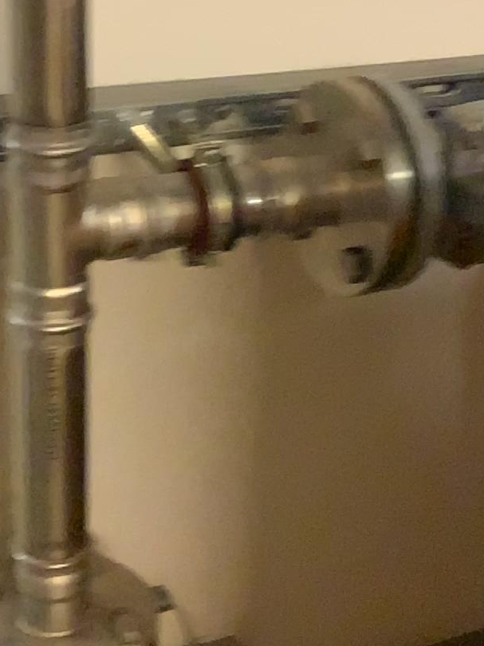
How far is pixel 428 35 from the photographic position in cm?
116

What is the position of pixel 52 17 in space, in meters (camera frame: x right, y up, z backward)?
(-0.12, 0.19, -0.78)

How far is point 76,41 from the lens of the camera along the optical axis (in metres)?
0.78

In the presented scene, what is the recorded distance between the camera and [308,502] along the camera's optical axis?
4.39 feet

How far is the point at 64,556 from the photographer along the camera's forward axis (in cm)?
95

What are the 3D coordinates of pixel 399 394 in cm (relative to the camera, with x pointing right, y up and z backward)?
(16, -7, -133)

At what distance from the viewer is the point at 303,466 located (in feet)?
4.31

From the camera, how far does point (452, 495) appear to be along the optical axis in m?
1.43

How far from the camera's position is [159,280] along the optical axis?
1.14 m

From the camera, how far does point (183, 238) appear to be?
88 centimetres

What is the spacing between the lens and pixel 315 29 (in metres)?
1.10
